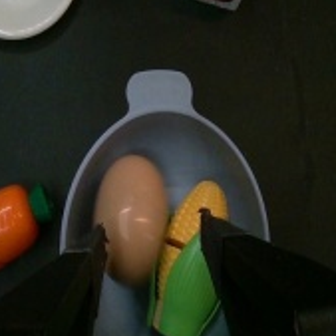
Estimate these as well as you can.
Looking at this photo, is the point at [66, 102] or the point at [297, 110] farther from where the picture was taken? Answer in a sentence. Of the point at [66, 102] and the point at [297, 110], the one with the larger depth is the point at [297, 110].
Give me the range from the camera to the point at [72, 132]. Report lengths in millimeters. Roughly is fine. Answer in a sentence. The camera is separated from the point at [72, 132] by 244 mm.
Is the gap between the camera and the point at [257, 94] smaller than 200 mm? no
